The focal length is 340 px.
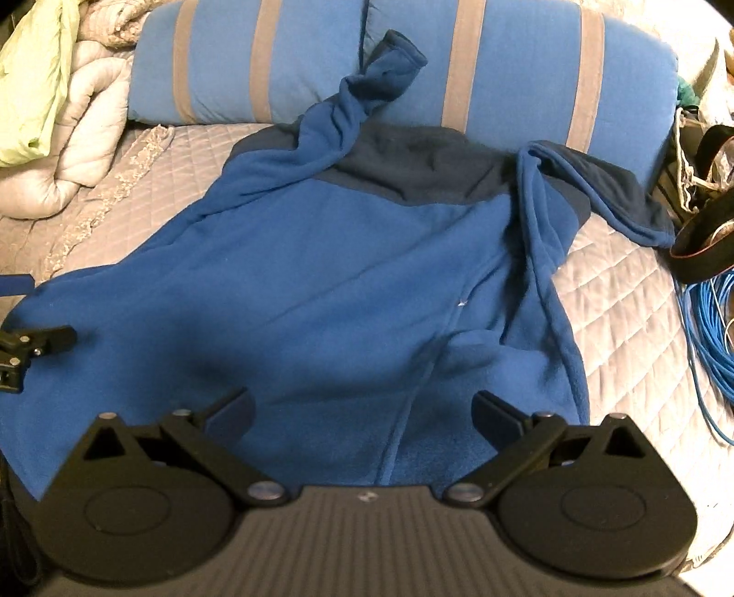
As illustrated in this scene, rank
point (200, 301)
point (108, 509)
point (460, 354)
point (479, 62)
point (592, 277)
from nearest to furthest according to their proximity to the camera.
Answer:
point (108, 509), point (460, 354), point (200, 301), point (592, 277), point (479, 62)

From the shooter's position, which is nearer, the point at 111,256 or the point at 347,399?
the point at 347,399

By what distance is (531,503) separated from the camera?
0.163ft

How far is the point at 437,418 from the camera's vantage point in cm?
19.6

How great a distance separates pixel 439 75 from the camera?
1.472 feet

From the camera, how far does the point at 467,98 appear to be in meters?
0.46

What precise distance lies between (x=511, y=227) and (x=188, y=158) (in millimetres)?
568

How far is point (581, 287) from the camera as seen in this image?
349mm

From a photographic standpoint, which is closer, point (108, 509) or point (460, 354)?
point (108, 509)

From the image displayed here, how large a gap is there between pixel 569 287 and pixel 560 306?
101 mm

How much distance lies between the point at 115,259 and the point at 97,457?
17.46 inches

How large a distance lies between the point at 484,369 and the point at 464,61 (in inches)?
19.22

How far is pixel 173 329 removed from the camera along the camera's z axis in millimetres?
277

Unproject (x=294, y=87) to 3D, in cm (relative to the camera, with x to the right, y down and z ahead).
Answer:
(-13.2, -40.5, 51.2)

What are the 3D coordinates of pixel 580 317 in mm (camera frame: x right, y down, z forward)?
(235, 7, 325)

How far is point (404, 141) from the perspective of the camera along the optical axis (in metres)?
0.46

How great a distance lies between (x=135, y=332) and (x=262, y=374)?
0.417ft

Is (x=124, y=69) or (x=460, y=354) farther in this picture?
(x=124, y=69)

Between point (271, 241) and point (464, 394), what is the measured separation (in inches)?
10.69

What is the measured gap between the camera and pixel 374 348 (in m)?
0.29

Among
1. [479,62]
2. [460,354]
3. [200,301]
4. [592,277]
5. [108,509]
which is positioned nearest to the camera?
[108,509]

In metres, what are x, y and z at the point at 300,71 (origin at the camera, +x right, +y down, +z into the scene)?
(-0.118, -0.427, 0.491)

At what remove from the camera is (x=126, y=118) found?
53.9cm
